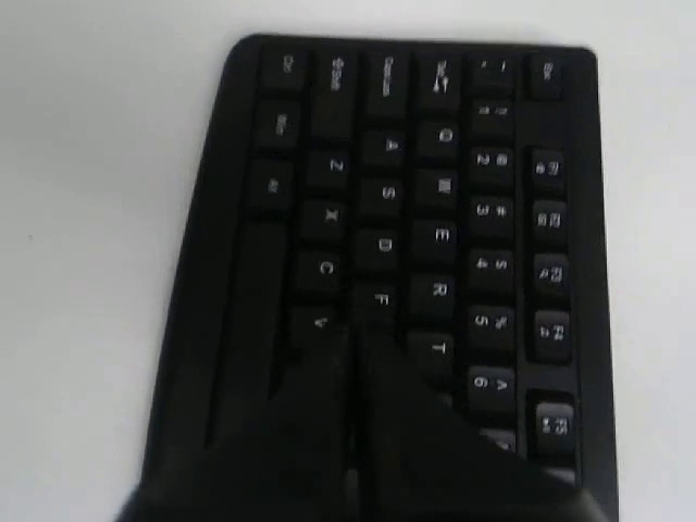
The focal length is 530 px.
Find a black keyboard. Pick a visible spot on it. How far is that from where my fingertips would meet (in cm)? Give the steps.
Where the fingertips would meet: pixel (354, 389), depth ≈ 12.0 cm
Black keyboard: pixel (407, 187), depth ≈ 18.7 cm
Ahead = object depth - fingertip depth = 18.7 - 12.0 = 6.7 cm
Right of the fingertips ≈ 1.9 cm
Down from the fingertips ≈ -5.2 cm
Total distance = √(ahead² + right² + down²) = √(6.7² + 1.9² + (-5.2)²) = 8.7 cm
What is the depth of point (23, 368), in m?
0.189
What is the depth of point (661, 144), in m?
0.211
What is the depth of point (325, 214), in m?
0.183
